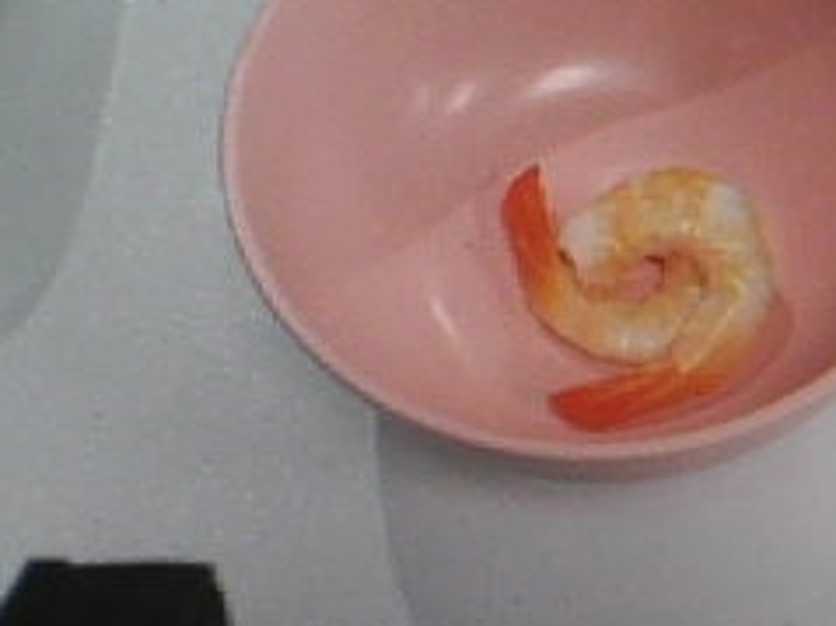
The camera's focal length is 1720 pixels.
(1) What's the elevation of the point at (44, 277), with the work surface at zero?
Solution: around 0 millimetres
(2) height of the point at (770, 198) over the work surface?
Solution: around 16 millimetres
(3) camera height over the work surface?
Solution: around 315 millimetres
